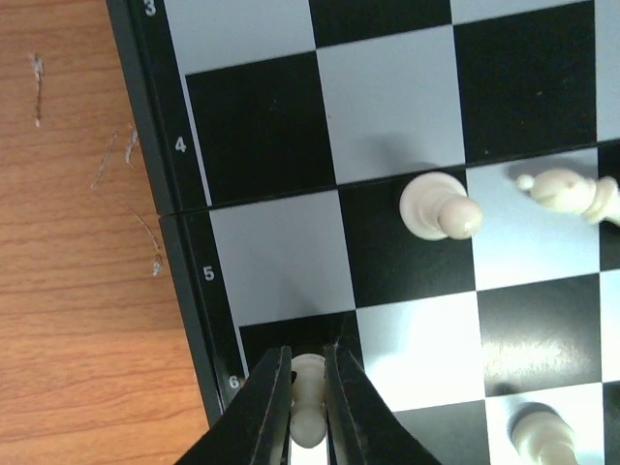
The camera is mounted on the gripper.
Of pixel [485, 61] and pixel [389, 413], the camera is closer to pixel [389, 413].
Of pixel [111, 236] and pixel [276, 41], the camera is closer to pixel [276, 41].
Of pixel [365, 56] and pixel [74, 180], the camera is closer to pixel [365, 56].
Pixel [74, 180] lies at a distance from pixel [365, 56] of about 89mm.
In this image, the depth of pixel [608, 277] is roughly 96mm.
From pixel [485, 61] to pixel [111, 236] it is 112mm.
